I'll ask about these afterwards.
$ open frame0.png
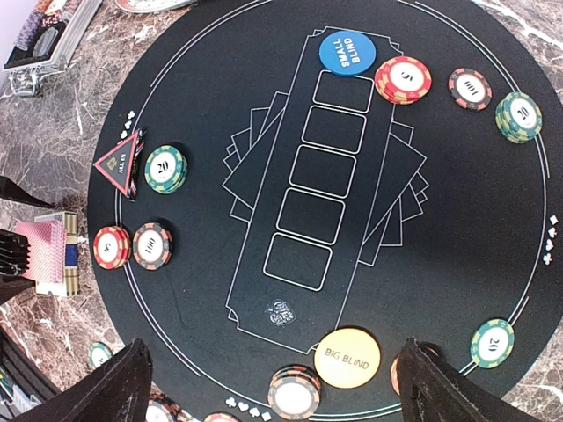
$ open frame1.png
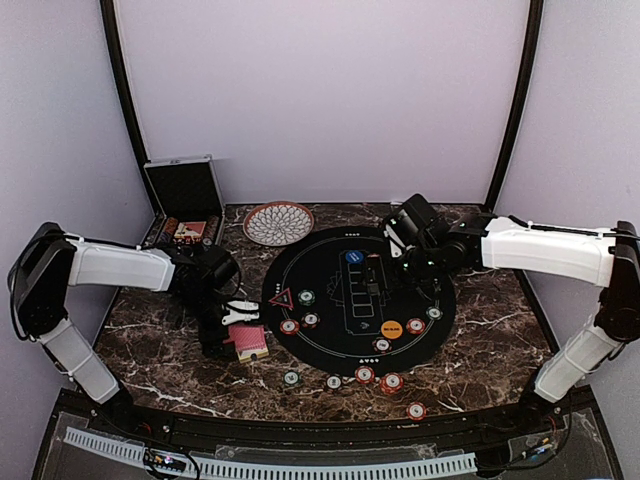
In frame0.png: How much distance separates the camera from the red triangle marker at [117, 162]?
10.3 inches
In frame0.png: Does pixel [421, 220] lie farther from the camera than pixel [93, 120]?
no
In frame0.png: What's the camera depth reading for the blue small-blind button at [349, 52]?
8.9 inches
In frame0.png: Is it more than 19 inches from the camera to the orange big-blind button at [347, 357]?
no
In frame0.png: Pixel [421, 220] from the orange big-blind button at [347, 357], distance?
4.5 inches
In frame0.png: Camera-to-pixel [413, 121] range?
8.3 inches
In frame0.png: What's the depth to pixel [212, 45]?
10.5 inches
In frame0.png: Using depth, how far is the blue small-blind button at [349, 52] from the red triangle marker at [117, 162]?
9.3 inches
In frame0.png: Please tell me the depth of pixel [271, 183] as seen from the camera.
9.2 inches
